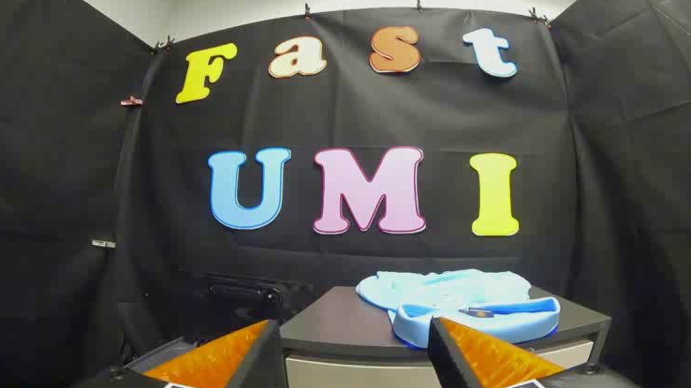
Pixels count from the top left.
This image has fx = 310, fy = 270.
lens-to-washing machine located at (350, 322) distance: 35.0 centimeters
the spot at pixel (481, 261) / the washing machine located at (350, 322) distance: 63.3 centimeters
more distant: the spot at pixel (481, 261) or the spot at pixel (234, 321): the spot at pixel (481, 261)
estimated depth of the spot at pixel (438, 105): 96.9 centimeters
